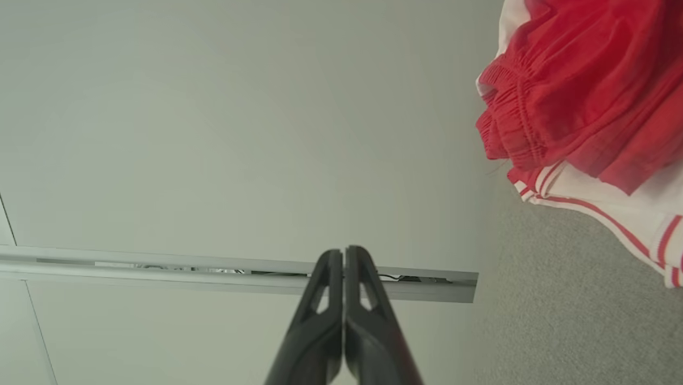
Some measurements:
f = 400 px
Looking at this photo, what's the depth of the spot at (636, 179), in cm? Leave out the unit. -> 20.4
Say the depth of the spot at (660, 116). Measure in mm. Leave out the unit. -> 192
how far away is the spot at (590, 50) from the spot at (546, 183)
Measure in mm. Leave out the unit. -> 115
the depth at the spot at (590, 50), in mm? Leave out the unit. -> 216
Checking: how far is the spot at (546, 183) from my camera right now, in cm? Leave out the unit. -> 30.5
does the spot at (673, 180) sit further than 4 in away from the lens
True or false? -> True.
